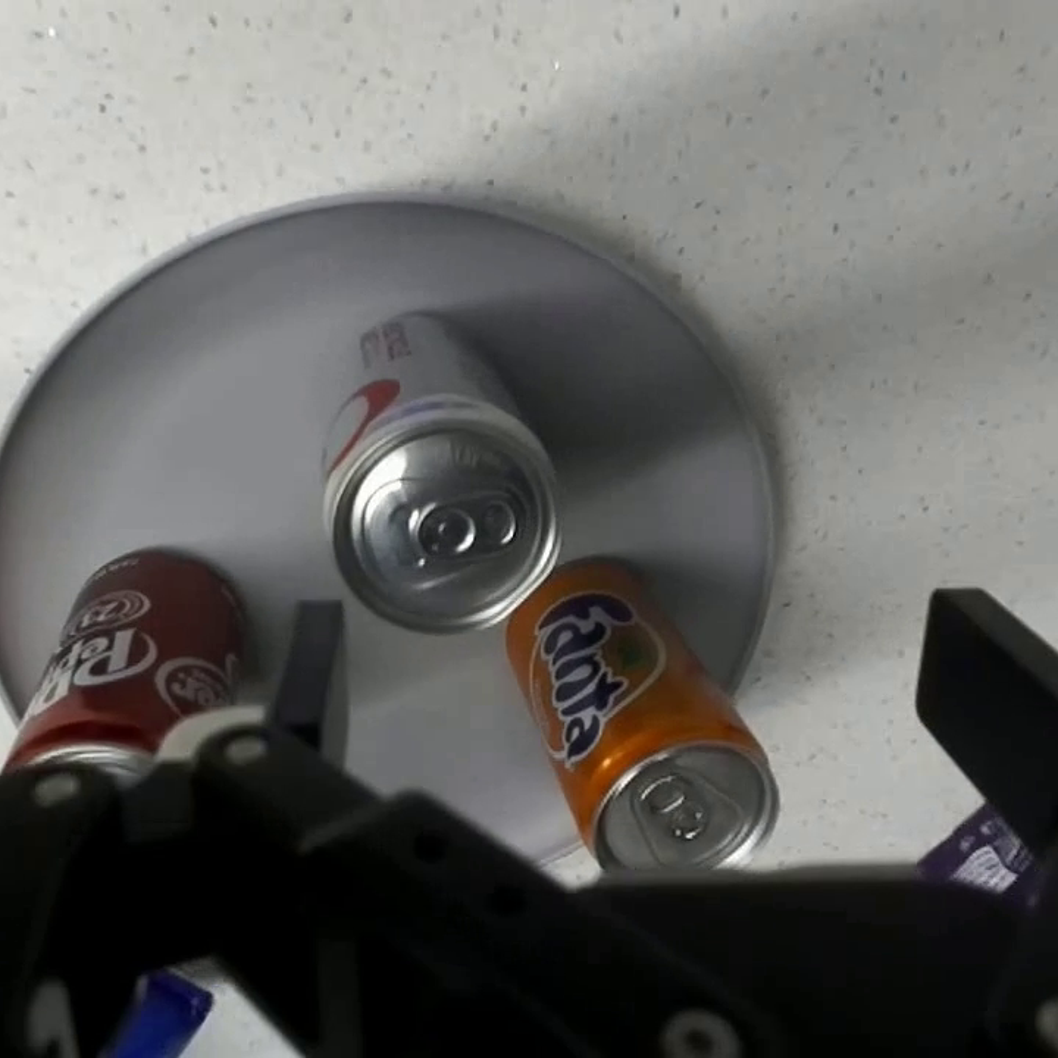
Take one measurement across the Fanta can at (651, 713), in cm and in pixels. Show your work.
Real size ≈ 5.2 cm
Edge pixels: (550, 755), (719, 686)
Size in the image = √((719 - 550)² + (755 - 686)²) = 183 px
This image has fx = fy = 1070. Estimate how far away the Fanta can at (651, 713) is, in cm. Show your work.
Depth = focal length × real size / size in the image = 1070 × 5.2 / 183 = 30.4 cm
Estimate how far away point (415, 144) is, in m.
0.313
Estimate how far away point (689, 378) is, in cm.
34.5
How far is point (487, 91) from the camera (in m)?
0.309
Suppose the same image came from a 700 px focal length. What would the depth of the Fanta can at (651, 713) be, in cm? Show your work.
Depth = focal length × real size / size in the image = 700 × 5.2 / 183 = 19.9 cm
